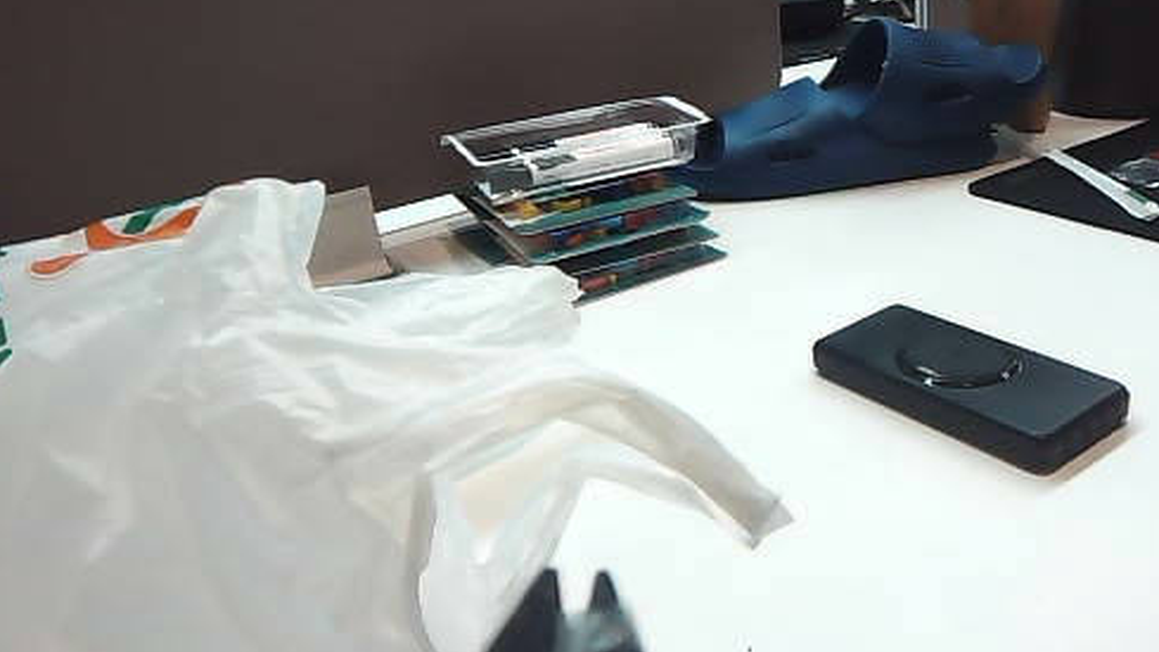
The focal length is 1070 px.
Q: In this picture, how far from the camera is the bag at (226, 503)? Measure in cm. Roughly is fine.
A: 26 cm
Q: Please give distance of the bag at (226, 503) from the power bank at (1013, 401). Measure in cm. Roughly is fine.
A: 34 cm
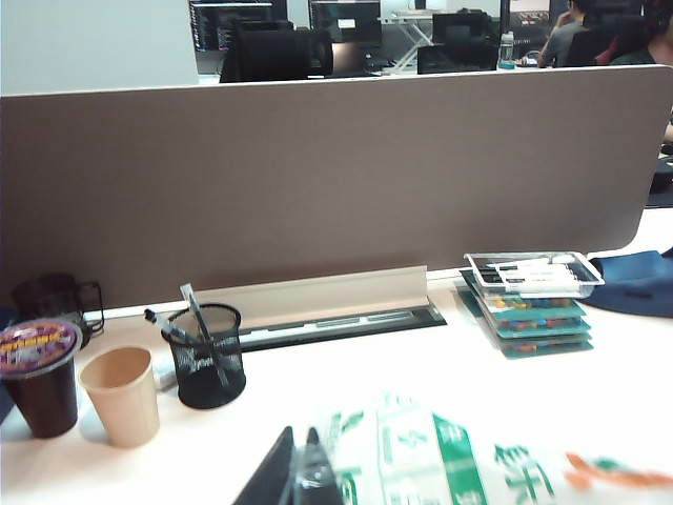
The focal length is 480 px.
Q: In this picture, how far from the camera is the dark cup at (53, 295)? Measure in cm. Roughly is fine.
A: 64 cm
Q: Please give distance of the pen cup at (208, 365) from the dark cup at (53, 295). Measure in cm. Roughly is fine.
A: 25 cm
